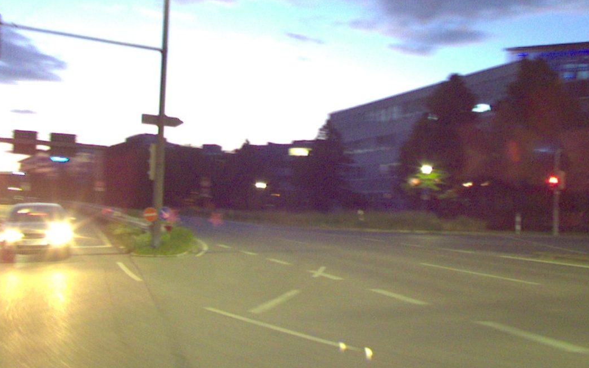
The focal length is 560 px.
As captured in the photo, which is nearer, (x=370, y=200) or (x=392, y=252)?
(x=392, y=252)

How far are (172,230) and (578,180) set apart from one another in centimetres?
3453

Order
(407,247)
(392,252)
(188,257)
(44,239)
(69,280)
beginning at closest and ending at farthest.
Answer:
(69,280) → (44,239) → (188,257) → (392,252) → (407,247)

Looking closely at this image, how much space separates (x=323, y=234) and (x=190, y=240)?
13550mm

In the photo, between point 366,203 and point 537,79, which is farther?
point 366,203

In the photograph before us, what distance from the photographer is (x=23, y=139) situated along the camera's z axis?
51.6 metres

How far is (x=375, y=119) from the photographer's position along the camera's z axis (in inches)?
2998

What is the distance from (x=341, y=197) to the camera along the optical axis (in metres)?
60.1

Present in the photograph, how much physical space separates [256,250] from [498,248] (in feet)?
30.7

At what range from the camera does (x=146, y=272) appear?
495 inches

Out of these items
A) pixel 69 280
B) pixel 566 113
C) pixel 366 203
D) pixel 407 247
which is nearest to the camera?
pixel 69 280

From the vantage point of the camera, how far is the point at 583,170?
141 feet

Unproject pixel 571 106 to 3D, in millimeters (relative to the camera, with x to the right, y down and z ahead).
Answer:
(19934, -5423, 41169)

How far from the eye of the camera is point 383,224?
104 feet

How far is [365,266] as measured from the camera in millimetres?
14741

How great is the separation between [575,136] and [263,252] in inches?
1127

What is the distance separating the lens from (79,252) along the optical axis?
18.2 m

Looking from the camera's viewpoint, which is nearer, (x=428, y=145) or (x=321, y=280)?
(x=321, y=280)

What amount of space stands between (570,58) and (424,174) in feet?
67.6

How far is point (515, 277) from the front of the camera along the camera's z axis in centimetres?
1254

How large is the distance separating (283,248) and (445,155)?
74.7 feet

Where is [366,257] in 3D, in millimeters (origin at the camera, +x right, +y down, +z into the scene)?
(2223, 2220, 17449)

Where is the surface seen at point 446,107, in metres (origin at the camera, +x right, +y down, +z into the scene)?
(11.49, -5.57, 42.88)
